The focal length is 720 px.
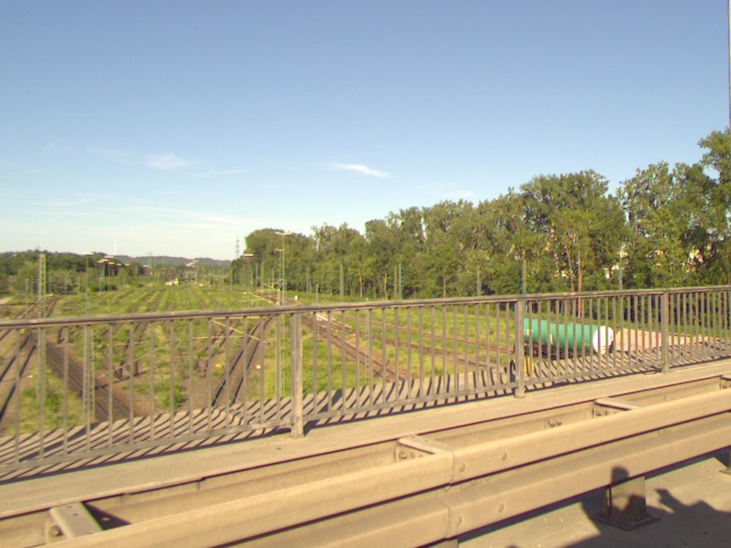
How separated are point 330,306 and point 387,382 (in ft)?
192

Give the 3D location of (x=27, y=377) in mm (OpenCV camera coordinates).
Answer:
(-31108, 9115, 70185)

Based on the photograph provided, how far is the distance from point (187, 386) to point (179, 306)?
6075cm

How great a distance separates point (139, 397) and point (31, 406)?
7.44m

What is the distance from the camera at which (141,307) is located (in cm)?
501

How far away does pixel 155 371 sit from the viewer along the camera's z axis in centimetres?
7343

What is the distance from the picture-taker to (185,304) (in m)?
5.20

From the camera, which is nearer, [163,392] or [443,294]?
[443,294]

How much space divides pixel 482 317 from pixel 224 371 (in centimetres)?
6926

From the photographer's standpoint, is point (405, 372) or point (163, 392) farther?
point (405, 372)

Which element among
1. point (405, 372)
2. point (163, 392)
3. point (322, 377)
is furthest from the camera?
point (405, 372)

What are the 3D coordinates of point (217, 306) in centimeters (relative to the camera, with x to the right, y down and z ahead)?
(-104, 22, 526)

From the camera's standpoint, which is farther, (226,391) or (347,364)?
(347,364)

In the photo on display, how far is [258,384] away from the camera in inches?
2514

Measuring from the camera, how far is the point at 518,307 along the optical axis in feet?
23.1

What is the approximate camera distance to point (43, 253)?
188ft

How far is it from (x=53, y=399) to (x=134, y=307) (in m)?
56.2

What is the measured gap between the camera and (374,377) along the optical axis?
6609cm

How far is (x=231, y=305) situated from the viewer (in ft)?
17.4

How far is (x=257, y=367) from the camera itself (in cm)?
7425

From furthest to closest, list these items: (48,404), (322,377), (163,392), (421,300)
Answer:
(322,377), (163,392), (48,404), (421,300)

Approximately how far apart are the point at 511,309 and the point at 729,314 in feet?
13.1

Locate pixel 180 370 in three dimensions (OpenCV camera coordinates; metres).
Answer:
(-18.40, 9.29, 74.72)
